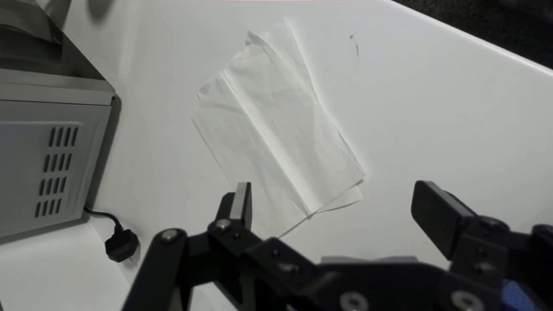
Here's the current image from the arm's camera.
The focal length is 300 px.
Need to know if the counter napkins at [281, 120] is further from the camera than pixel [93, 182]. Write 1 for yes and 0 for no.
0
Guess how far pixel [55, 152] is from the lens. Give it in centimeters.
45.7 centimeters.
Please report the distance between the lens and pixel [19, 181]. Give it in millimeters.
446 millimeters.
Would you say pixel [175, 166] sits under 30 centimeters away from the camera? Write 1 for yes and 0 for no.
0
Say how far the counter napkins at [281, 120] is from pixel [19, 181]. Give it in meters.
0.419 meters.
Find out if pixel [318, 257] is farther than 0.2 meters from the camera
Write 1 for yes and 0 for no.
1
